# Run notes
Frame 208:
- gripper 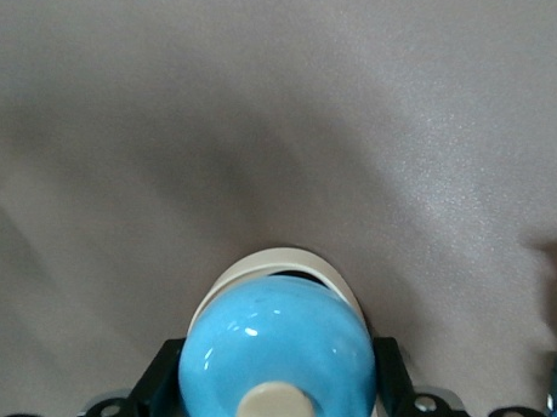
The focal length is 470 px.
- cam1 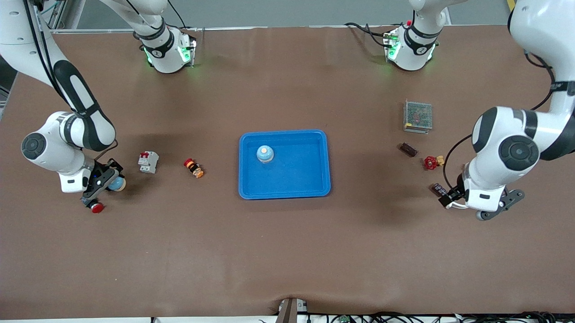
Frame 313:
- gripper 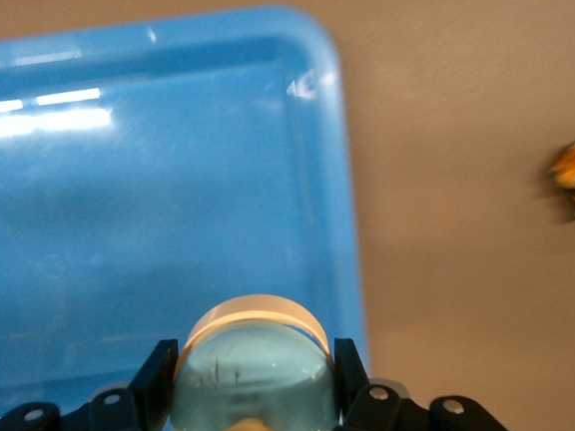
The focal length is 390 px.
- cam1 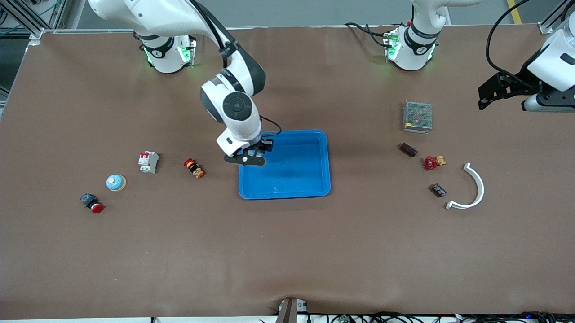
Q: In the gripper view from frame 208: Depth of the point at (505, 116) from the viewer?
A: 5.5 in
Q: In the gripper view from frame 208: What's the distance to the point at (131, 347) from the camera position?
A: 6.4 in
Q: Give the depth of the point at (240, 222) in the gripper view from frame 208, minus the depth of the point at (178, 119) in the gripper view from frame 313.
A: -3.2 in
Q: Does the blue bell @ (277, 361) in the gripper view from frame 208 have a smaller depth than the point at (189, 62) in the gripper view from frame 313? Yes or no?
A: yes
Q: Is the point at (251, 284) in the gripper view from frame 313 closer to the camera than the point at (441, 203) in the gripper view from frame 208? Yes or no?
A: no
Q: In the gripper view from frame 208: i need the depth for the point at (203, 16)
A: 5.7 in
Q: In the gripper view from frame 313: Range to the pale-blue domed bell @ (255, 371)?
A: 4.9 in
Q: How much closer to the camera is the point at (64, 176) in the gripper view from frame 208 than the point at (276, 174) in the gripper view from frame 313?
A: 3.5 in
